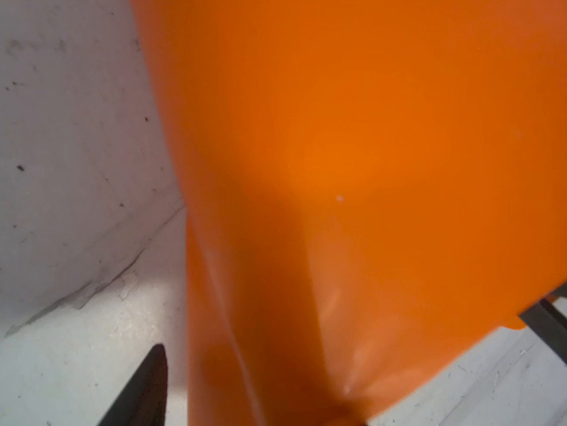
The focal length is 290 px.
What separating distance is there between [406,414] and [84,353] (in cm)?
20.5

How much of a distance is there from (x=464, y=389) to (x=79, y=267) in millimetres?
269

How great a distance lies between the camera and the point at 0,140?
82 mm

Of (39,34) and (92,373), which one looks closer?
(39,34)

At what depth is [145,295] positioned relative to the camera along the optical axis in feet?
0.384

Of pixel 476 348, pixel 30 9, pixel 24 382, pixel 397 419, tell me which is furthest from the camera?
pixel 476 348

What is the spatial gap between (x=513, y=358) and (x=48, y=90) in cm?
34.5

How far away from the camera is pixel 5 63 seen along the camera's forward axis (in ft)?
0.258

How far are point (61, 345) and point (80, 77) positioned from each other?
0.094 m

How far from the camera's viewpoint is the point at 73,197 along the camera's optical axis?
0.096 m

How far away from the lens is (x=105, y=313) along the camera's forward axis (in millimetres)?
111

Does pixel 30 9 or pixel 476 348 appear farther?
pixel 476 348

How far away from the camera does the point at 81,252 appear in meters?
0.101

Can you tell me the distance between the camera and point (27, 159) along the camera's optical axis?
87 millimetres

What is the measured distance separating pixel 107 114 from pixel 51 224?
4.2 centimetres

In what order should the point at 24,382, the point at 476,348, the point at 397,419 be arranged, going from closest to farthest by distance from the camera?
the point at 24,382 → the point at 397,419 → the point at 476,348

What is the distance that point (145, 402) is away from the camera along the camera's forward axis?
7.1cm

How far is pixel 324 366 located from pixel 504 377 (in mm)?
253

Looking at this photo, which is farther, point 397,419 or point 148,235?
point 397,419

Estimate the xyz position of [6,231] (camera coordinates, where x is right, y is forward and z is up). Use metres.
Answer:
(-0.095, 0.088, -0.006)

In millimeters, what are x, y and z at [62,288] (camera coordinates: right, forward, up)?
(-83, 101, -26)

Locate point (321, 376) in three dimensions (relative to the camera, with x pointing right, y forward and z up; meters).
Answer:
(0.009, 0.087, -0.041)

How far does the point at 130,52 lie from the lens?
0.095 m
